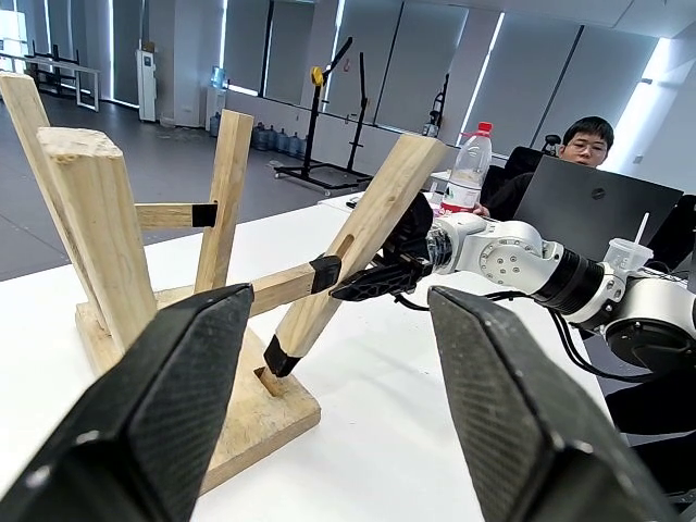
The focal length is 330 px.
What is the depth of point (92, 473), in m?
0.05
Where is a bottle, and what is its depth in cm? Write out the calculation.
Location: (462, 193)
Endpoints: (454, 165), (484, 175)
Apparent size = sqrt((484 - 454)^2 + (175 - 165)^2) = 32 px
True size: about 8.1 cm
Distance from the camera = focal length * true size / apparent size = 330 * 8.1 / 32 = 83.5 cm
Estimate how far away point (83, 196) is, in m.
0.12
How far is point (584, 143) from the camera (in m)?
1.22
